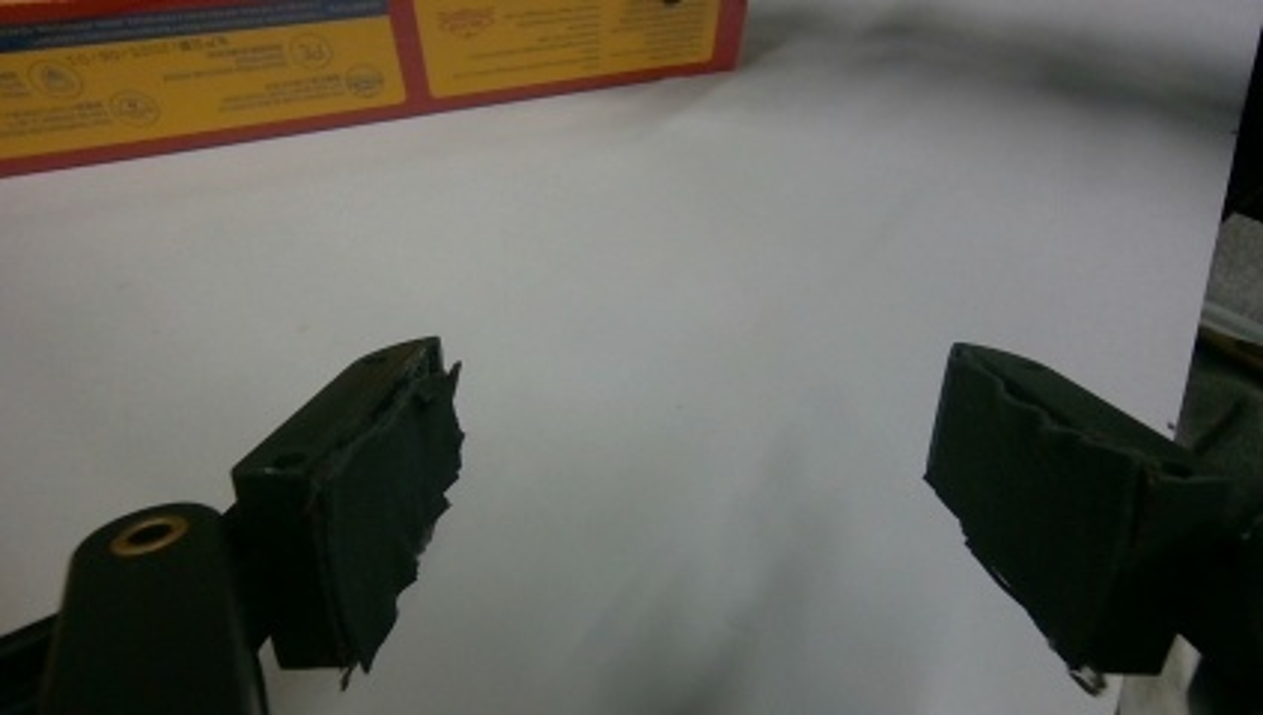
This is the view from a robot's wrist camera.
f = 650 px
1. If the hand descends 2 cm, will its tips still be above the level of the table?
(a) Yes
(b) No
a
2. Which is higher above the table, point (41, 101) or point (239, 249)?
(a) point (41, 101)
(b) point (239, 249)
a
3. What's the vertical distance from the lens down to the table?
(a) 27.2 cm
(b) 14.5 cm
b
